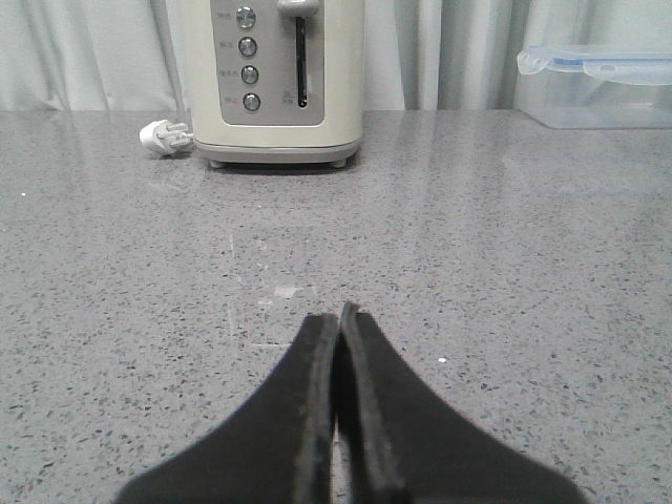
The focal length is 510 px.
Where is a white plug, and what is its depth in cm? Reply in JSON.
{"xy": [164, 137], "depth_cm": 47.6}
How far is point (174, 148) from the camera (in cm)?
49.0
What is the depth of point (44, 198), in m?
0.400
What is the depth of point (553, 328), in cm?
25.2
